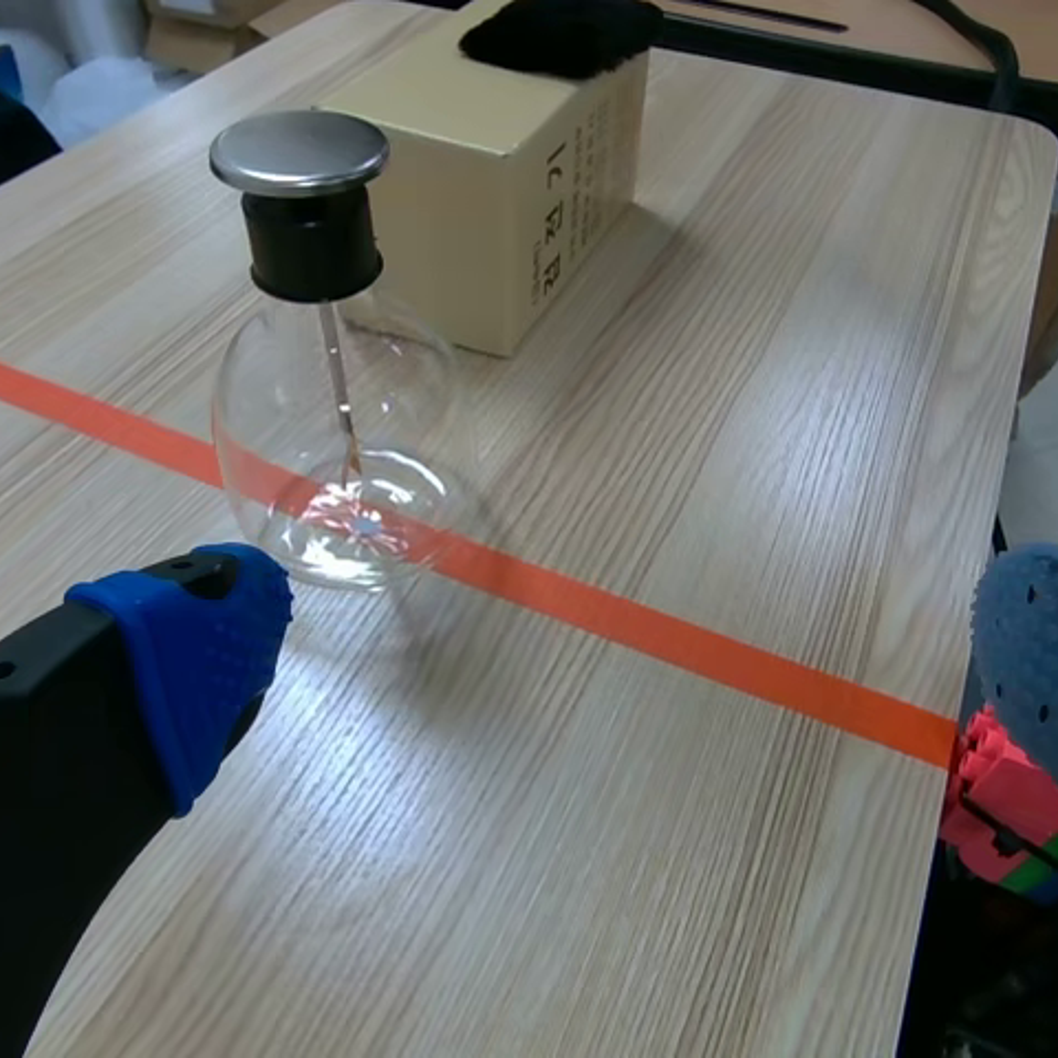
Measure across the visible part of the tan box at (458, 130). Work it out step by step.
True size ≈ 14.3 cm
Endpoints: (375, 66), (597, 237)
Size in the image = √((597 − 375)² + (237 − 66)²) = 280 px
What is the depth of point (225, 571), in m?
0.098
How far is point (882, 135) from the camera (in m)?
0.605
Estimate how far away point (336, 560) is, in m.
0.321
